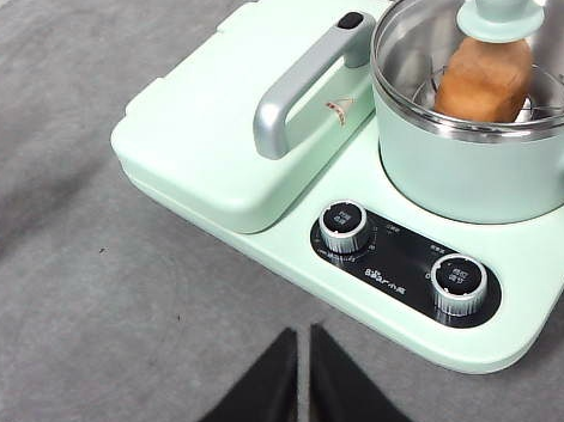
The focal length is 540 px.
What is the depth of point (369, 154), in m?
0.422
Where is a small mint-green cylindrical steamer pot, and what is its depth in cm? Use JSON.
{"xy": [478, 172], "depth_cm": 32.5}
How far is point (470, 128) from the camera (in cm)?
30.2
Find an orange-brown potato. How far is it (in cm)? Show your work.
Location: (486, 79)
Edge pixels: (444, 73), (529, 84)
Size in pixels = √((529 − 444)² + (84 − 73)²) = 86 px
True size ≈ 5.2 cm
Depth = focal length × true size / size in pixels = 540 × 5.2 / 86 = 32.7 cm
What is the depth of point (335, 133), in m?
0.417
